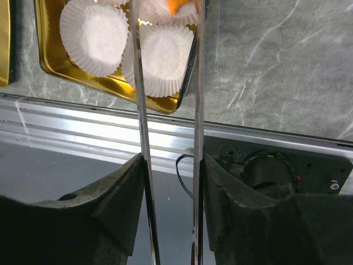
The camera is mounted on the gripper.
The distance from the camera to the metal rail at (83, 129) is 35.3 centimetres.
To grasp the metal rail at (83, 129), the jaws have to slide left.
